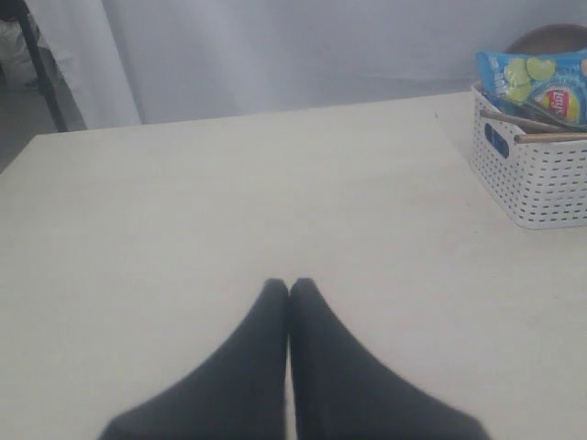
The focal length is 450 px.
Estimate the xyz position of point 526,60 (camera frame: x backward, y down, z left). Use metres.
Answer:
(-0.417, -0.128, -0.215)

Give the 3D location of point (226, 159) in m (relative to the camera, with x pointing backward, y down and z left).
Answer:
(-0.574, -0.051, 0.084)

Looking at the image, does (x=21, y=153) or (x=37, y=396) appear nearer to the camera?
(x=37, y=396)

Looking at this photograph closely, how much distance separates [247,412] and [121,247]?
1.381ft

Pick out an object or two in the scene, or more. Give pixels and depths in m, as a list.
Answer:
- blue snack bag (537, 82): 0.407 m
- basket (537, 183): 0.377 m

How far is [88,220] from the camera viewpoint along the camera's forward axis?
1.610ft

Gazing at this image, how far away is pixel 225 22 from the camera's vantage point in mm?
733

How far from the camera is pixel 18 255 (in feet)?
1.478

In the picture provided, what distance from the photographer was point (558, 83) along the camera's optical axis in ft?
1.303

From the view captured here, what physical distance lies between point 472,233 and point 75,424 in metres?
0.345

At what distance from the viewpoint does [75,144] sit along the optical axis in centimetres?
64.8

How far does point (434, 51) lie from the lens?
29.79 inches

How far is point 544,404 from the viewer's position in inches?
10.83

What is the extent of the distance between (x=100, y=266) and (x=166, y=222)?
0.079m

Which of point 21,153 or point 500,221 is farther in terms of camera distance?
point 21,153

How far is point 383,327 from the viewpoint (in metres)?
0.334

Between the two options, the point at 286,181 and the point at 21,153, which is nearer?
the point at 286,181

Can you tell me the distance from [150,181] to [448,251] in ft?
1.143
